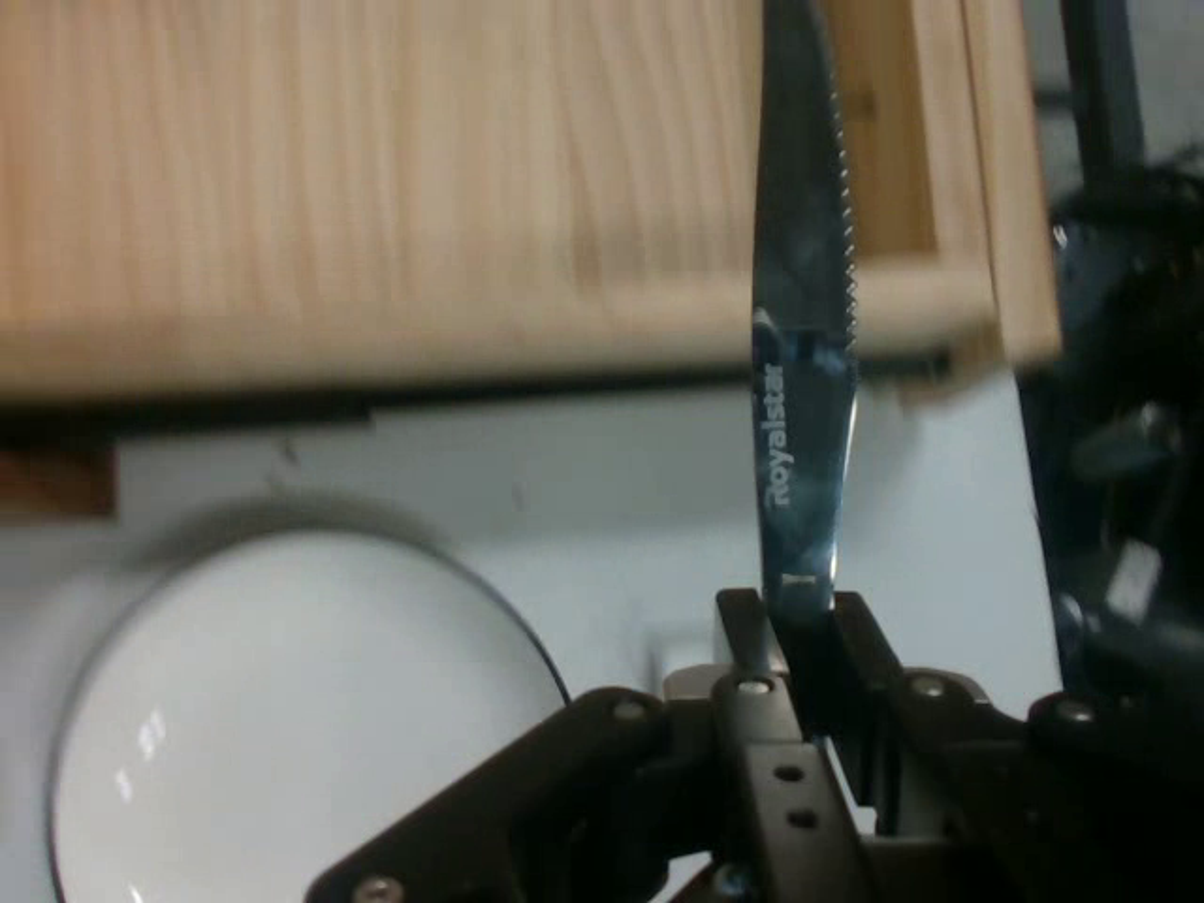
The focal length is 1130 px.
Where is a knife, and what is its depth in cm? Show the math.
Pixel: (804, 365)
Opposite edges: (753, 345), (853, 345)
Size in the image = 853 - 753 = 100 px
Physical size ≈ 1.4 cm
Distance = focal length * physical size / size in the image = 1130 * 1.4 / 100 = 15.8 cm
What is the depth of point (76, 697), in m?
0.388
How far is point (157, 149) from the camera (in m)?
0.426
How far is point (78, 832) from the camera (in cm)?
38.3
